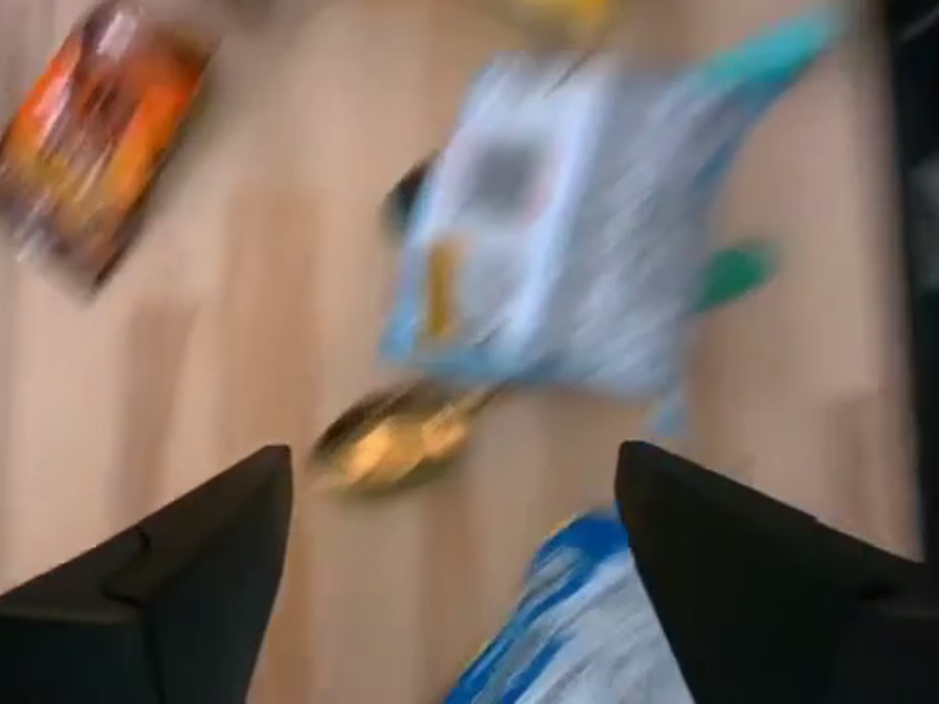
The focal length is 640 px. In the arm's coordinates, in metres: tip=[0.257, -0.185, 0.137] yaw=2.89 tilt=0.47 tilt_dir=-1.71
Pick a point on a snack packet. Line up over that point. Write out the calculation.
Snack packet: at (94, 126)
Going straight down, the gripper lands at: (447, 446)
Gap right in the image ≈ -0.148 m
Gap up in the image ≈ 0.135 m
Image right, in the arm's axes = (cos(yaw), sin(yaw)) = (cos(2.89), sin(2.89)) = (-0.969, 0.249)
Image up, in the arm's axes = (-sin(yaw), cos(yaw)) = (-0.249, -0.969)
Move = gap right * image right + gap up * image up = -0.148 * (-0.969, 0.249) + 0.135 * (-0.249, -0.969) = (0.110, -0.168) m
Target = tip + move = (0.257, -0.185) + (0.110, -0.168) = (0.367, -0.353) m
Distance to move = sqrt(0.110^2 + (-0.168)^2) = 0.201 m
Lined up to begin with (within 0.02 m)? 0.201 >= 0.02, so no
